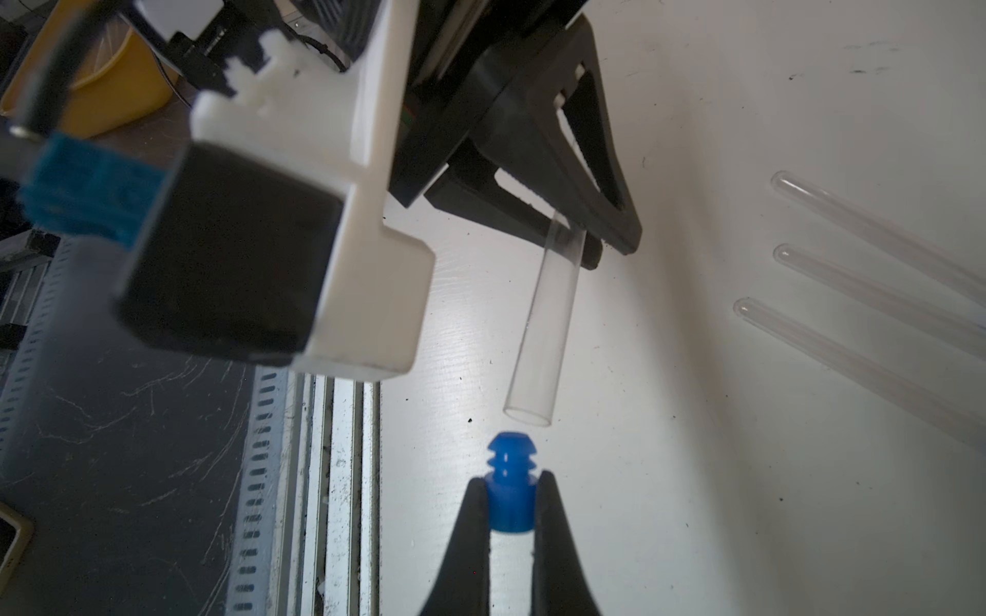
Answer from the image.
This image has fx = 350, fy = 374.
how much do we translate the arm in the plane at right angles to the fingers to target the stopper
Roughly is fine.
0 centimetres right and 1 centimetre up
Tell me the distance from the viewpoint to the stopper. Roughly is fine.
Around 9 centimetres
